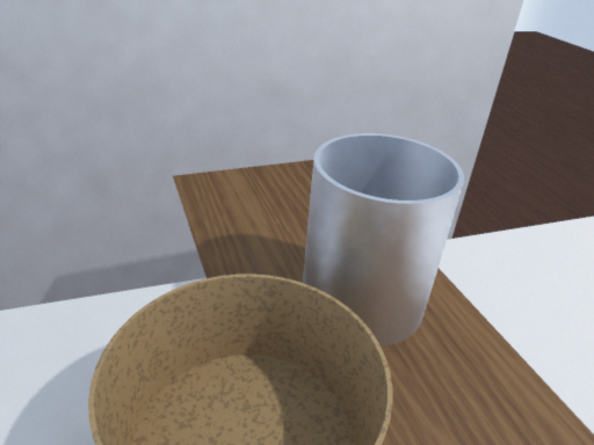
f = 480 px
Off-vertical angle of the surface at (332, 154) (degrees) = 0
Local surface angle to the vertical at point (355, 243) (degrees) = 0
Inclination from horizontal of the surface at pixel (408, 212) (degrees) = 90
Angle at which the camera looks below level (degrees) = 34
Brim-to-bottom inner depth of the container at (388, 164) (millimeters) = 126
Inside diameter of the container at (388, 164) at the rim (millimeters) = 97
